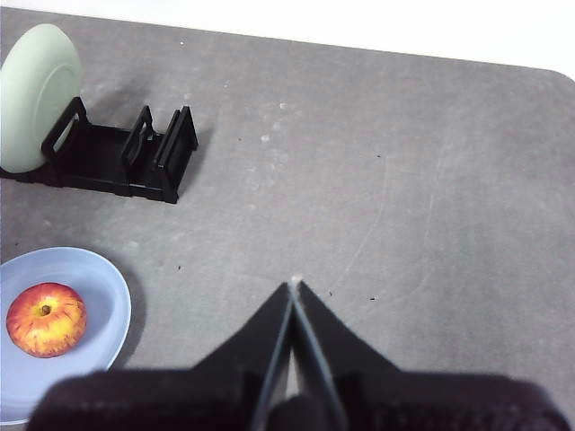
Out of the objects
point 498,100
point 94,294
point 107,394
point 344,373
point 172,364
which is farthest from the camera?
point 498,100

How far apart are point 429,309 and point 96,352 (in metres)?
0.391

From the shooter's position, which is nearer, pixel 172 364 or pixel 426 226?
pixel 172 364

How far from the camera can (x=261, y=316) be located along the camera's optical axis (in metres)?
0.102

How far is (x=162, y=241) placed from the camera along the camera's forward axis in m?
0.537

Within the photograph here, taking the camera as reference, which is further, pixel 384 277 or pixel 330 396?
pixel 384 277

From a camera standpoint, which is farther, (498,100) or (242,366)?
(498,100)

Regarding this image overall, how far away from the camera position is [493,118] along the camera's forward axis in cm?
69.8

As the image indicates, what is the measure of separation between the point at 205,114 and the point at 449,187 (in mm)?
406

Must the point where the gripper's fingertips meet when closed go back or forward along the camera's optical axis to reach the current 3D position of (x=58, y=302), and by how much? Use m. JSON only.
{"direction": "forward", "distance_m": 0.288}

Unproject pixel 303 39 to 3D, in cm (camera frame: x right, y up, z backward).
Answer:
(1.7, 34.7, -80.4)

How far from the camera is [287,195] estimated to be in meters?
0.589

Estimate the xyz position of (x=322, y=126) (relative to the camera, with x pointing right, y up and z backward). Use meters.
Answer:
(0.045, 0.146, -0.671)

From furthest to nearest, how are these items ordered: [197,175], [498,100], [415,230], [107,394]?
[498,100], [197,175], [415,230], [107,394]

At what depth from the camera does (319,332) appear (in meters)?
0.093

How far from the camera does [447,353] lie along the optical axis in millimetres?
470

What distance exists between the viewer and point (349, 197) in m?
0.591

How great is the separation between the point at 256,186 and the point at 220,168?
64 mm

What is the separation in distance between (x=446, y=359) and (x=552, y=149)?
0.416 m

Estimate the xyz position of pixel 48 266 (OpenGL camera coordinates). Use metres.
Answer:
(-0.307, -0.065, -0.509)

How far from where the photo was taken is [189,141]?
1.989ft

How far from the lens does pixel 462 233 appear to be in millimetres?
564

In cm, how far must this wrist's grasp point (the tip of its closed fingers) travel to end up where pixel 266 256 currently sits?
40.0

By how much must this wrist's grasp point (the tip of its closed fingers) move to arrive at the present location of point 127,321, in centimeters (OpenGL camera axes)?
(-18.8, -9.5, -32.3)

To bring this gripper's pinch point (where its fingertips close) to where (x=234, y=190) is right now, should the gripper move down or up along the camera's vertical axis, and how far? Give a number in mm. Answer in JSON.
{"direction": "up", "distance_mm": 60}

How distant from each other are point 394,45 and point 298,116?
270 mm

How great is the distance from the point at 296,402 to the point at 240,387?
64 millimetres
